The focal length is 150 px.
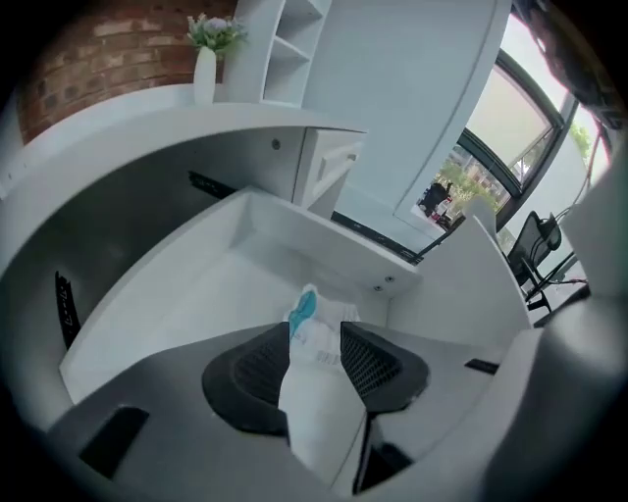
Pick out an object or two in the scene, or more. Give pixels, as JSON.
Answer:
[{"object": "crumpled cloth", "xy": [314, 334]}]

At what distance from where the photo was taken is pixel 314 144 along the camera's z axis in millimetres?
178

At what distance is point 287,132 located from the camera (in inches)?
6.64

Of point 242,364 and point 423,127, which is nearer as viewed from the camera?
point 242,364

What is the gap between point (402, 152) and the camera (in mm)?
800

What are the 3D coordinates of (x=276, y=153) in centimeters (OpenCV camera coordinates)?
(-5.5, -14.0, 19.0)

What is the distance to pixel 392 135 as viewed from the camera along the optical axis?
72.4cm

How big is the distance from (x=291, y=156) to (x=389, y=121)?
930 mm

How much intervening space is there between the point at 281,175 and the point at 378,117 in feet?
3.07

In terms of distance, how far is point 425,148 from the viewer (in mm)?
712

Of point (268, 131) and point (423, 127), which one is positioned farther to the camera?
point (423, 127)

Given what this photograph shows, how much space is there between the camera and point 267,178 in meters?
0.22

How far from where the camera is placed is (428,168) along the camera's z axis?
809 mm

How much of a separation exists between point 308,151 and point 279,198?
8.5cm

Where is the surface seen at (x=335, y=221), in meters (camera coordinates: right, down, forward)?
(0.196, -0.265, 1.353)

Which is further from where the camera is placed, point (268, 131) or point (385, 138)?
point (385, 138)

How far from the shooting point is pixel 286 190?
0.23 metres

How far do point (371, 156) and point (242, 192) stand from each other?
1002mm
